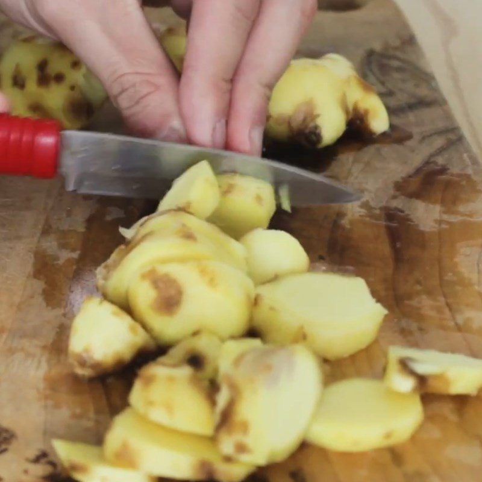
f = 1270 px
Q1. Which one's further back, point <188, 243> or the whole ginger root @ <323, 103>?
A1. the whole ginger root @ <323, 103>

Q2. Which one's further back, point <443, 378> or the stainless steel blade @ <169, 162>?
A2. the stainless steel blade @ <169, 162>

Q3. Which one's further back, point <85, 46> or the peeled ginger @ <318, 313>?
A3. point <85, 46>

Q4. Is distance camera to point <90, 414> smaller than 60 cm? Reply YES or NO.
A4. YES

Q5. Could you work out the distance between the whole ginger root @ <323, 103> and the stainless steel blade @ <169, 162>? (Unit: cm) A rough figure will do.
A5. 7 cm

